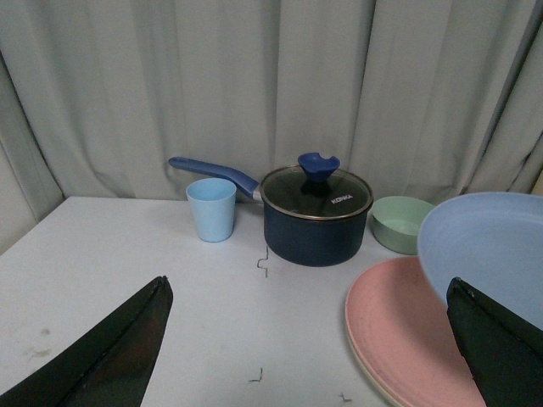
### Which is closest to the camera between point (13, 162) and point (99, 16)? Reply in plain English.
That's point (99, 16).

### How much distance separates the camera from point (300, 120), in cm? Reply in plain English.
Estimated at 53.5 centimetres.

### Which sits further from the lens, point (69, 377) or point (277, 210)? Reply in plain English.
It would be point (277, 210).

